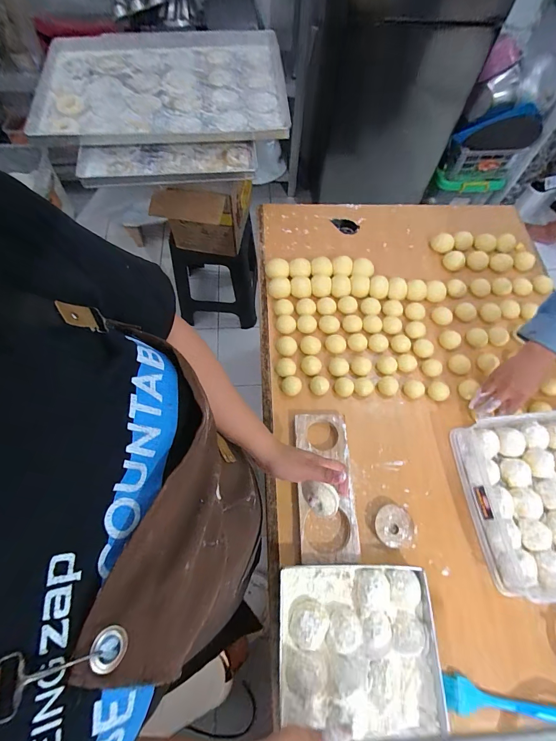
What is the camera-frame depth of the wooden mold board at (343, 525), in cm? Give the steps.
Edge pixels: (323, 412), (331, 564)
True size across the view ≈ 27.1 cm
Apparent size = √((331 - 323)² + (564 - 412)²) = 152 px
Focal length ≈ 330 px
Distance = focal length × true size / apparent size = 330 × 27.1 / 152 = 58.8 cm
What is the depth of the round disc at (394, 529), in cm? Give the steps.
Edge pixels: (394, 503), (394, 549)
True size across the view ≈ 8.0 cm
Apparent size = 549 - 503 = 46 px
Distance = focal length × true size / apparent size = 330 × 8.0 / 46 = 57.4 cm
